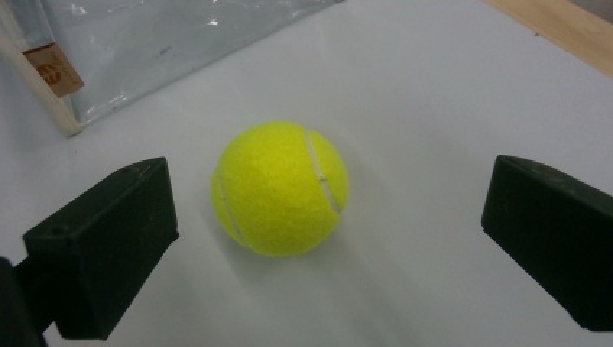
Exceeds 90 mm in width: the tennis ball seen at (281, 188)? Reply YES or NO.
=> NO
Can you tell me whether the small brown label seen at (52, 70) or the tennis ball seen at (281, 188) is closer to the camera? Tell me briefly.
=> The tennis ball is in front.
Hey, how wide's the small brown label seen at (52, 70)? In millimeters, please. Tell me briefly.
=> I'd say 17 mm.
